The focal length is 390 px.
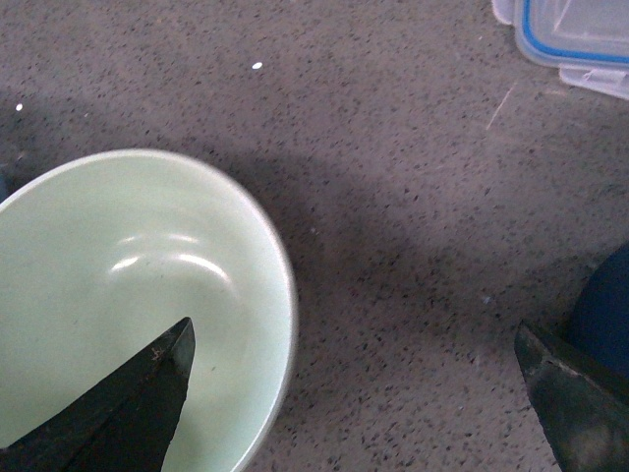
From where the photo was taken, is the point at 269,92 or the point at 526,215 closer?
the point at 526,215

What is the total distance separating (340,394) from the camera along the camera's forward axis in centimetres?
16.7

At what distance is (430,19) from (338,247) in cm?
14.2

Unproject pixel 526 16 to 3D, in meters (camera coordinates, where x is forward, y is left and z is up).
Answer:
(0.208, -0.114, 0.121)

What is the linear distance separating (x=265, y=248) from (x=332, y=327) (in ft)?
0.201

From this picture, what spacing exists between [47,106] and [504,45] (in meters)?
0.256

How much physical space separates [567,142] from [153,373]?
8.09 inches

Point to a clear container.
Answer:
(580, 38)

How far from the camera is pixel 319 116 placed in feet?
0.674

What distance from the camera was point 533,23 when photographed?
0.679 feet

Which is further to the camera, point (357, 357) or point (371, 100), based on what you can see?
point (371, 100)

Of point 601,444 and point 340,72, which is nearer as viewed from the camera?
point 601,444

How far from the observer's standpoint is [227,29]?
22.7 centimetres

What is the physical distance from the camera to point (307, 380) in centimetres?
17.0

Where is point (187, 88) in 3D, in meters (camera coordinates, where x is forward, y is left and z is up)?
(0.217, 0.071, 0.085)

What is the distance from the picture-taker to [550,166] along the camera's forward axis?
0.614ft

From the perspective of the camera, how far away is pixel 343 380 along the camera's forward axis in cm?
16.9

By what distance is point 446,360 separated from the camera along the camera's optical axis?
168 mm
